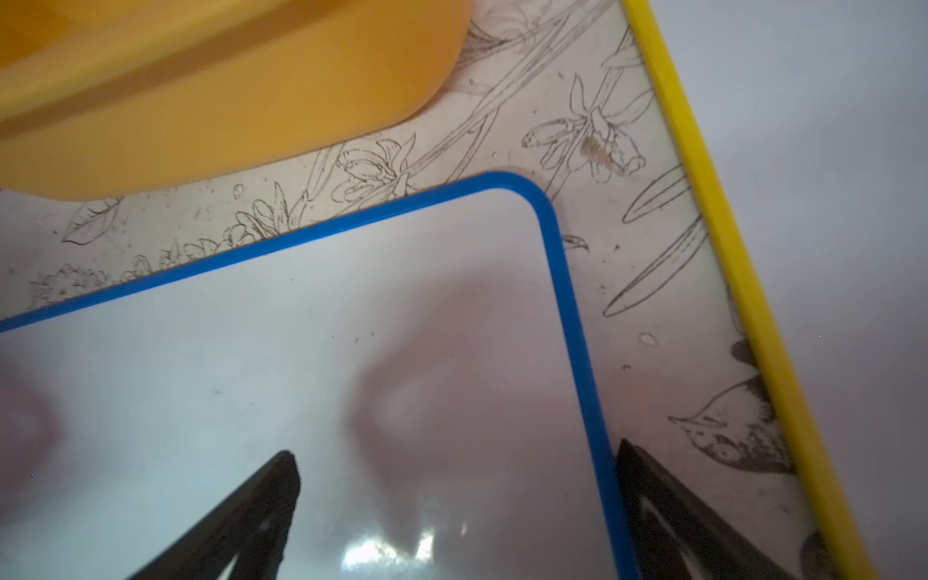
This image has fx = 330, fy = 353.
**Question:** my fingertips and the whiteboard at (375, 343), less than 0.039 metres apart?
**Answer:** No

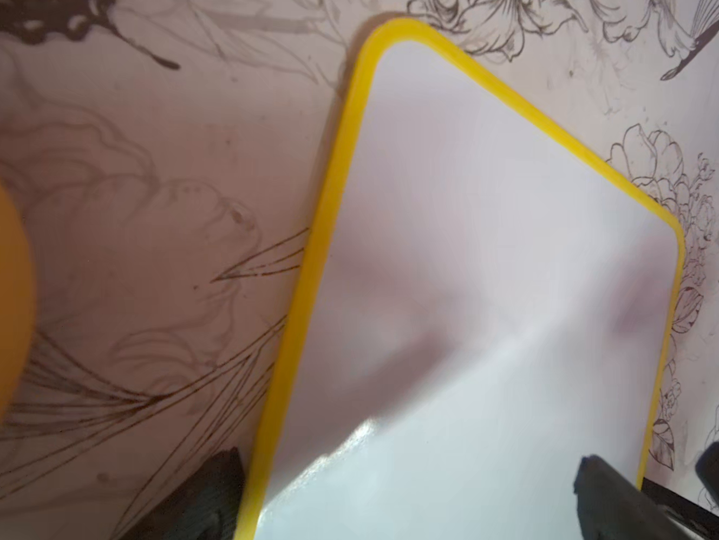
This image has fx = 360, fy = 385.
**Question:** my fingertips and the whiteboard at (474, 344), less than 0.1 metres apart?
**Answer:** Yes

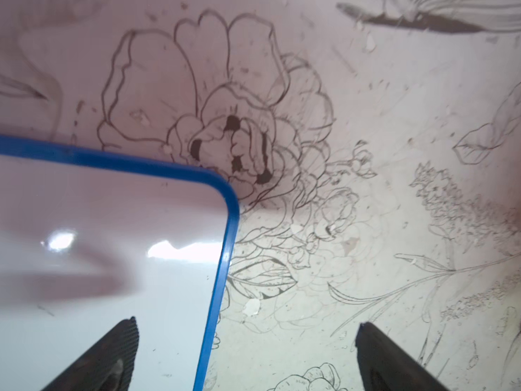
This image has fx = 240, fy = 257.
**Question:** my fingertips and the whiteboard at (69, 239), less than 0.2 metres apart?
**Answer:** Yes

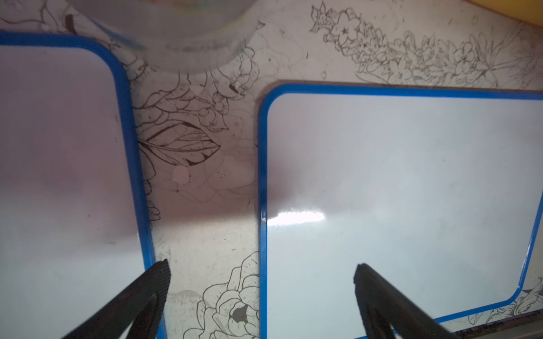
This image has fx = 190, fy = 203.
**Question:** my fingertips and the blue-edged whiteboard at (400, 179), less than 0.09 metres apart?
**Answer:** No

